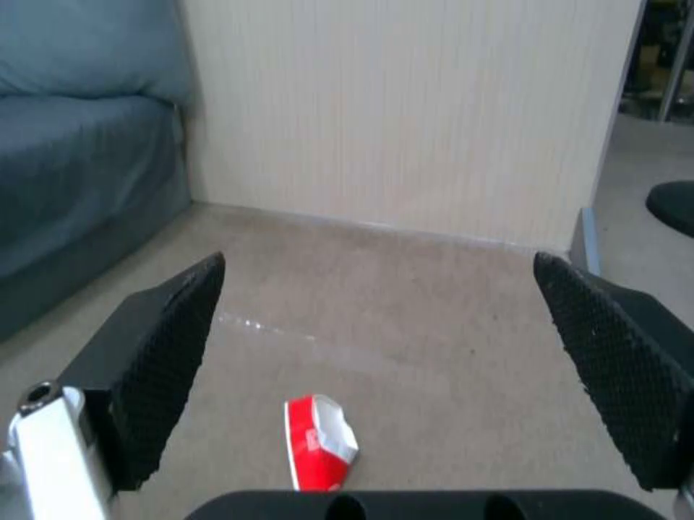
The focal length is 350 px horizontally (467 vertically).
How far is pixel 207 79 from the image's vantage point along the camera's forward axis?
108.7cm

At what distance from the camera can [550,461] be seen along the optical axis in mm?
542

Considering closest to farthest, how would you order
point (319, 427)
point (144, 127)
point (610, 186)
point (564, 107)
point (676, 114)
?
point (319, 427), point (564, 107), point (144, 127), point (610, 186), point (676, 114)

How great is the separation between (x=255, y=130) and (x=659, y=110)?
2683mm

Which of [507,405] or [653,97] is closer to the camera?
[507,405]

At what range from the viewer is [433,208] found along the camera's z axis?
104.0 cm

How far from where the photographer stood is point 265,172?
1156 millimetres

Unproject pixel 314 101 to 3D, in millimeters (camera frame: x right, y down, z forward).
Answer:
(-94, -343, 1016)

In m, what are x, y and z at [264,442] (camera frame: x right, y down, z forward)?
(-0.135, 0.224, 0.573)

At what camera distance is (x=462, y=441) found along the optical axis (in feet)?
1.870

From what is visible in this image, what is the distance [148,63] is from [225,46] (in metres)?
0.214

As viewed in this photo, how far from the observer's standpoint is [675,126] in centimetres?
206.6

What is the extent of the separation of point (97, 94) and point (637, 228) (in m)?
1.658

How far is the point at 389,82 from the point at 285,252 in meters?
0.451

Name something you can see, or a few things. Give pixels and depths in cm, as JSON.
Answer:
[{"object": "carton", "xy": [319, 440], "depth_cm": 53.5}]

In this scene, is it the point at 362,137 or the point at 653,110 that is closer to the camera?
the point at 362,137

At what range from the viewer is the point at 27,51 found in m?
0.966

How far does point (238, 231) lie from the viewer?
1087 mm
